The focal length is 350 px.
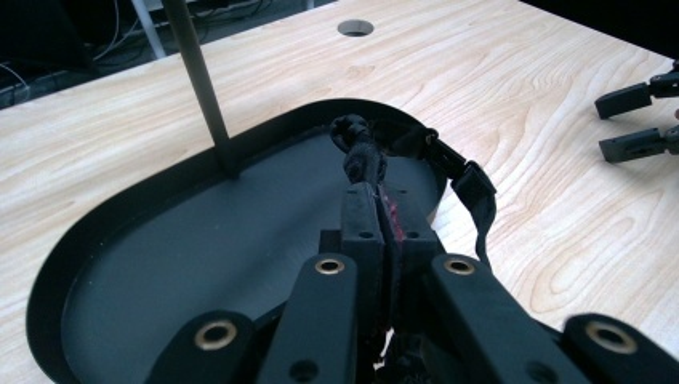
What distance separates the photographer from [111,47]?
152.6 cm

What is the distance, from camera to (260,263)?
0.245 metres

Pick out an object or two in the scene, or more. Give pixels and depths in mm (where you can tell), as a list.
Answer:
- dark oval tray (103, 232): 251 mm
- strap (449, 170)

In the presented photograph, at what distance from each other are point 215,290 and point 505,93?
0.344m

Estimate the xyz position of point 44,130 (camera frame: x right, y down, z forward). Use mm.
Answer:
(-288, -60, 336)

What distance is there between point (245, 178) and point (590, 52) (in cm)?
44.5

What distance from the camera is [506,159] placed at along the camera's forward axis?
310 mm

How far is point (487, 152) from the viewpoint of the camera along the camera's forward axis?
31.5 cm

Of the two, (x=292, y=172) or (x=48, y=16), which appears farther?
(x=48, y=16)

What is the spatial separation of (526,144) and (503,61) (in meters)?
0.146

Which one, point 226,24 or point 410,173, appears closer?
point 410,173

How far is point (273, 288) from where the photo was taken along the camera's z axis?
0.233 metres

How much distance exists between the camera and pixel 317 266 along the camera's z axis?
0.232 ft

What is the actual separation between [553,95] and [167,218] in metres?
0.399

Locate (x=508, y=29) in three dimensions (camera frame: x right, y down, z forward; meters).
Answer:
(0.230, -0.218, 0.464)

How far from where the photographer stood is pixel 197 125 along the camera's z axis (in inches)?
13.48

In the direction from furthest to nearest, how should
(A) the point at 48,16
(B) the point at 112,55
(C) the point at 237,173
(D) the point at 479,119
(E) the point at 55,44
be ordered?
(B) the point at 112,55, (E) the point at 55,44, (A) the point at 48,16, (D) the point at 479,119, (C) the point at 237,173

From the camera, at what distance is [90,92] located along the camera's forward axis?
0.376 metres
